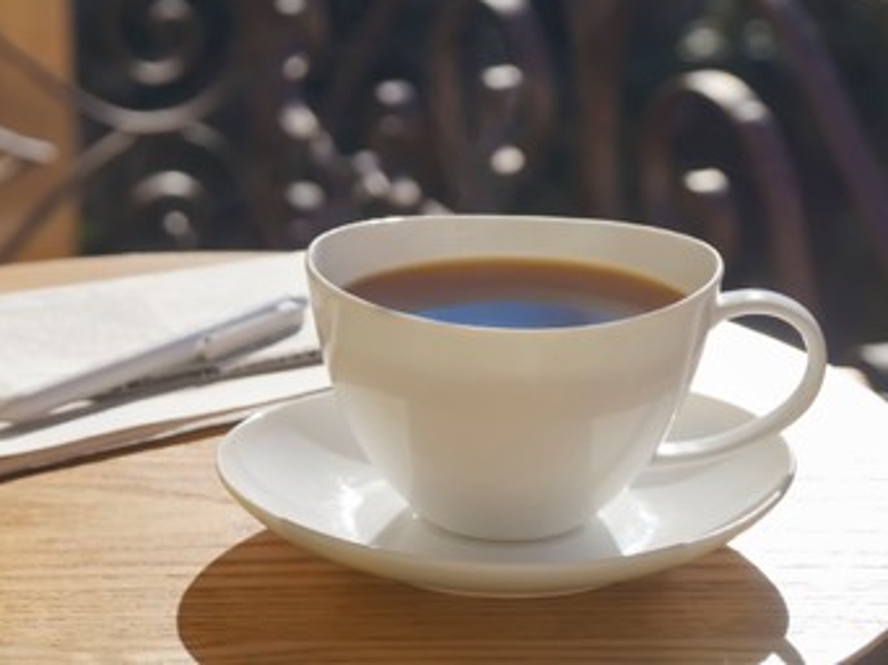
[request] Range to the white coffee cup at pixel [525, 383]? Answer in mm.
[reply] 618 millimeters.
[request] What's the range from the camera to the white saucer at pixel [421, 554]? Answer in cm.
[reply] 63.6 centimeters.
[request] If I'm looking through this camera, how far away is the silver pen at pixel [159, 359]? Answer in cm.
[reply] 79.8 centimeters.
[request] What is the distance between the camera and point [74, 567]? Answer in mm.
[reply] 667 millimeters.
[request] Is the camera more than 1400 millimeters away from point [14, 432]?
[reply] No.
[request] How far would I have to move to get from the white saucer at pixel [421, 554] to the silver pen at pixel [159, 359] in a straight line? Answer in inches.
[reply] 7.3 inches.
